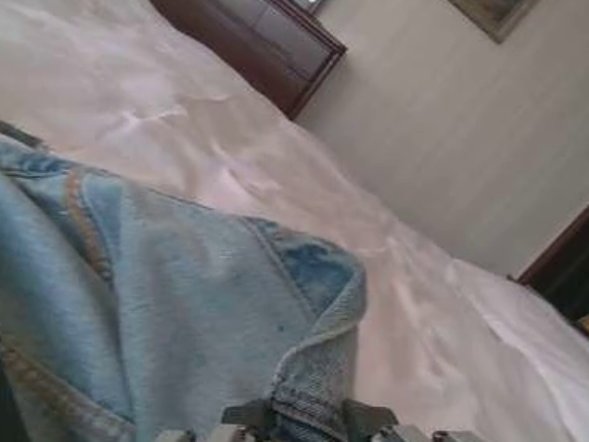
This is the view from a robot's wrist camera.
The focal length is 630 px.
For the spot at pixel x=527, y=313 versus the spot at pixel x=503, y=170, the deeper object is the spot at pixel x=503, y=170.
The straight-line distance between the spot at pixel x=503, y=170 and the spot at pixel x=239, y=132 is 9.2 feet.
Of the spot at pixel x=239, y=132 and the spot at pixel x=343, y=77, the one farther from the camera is the spot at pixel x=343, y=77.
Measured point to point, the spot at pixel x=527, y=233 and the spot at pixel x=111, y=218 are 11.6 feet apart.
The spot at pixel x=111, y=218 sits 1.0 feet from the camera.
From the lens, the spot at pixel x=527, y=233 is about 11.7 feet away.
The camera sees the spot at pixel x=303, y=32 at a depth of 9.6 feet.
